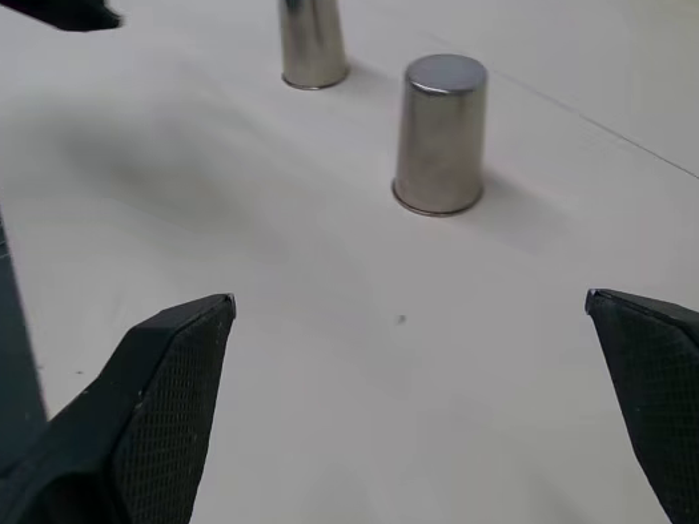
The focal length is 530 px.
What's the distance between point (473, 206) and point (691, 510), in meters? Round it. about 0.26 meters
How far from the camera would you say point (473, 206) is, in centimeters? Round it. about 32 centimeters
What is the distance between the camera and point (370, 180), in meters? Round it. about 0.34 meters
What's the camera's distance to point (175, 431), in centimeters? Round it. about 7 centimeters
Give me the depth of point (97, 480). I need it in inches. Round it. about 2 inches
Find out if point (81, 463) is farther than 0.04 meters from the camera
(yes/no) yes
